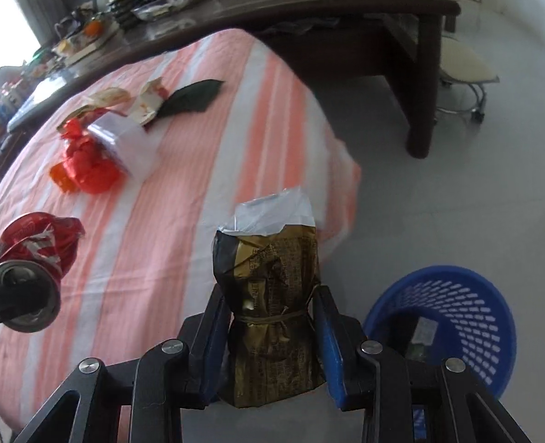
**Question:** Tell me whether the striped worktop at <199, 109> is closer to the camera than the surface at <378, 67>. (Use "absent" if it's out of view.)
**Answer:** Yes.

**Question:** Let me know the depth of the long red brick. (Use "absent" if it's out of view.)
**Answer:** absent

**Question:** Point to a blue basket, then give the depth in centimeters. (Use "absent" if it's out of view.)
**Answer:** <479, 307>, 35.4 cm

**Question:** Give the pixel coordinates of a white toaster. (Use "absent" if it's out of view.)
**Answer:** absent

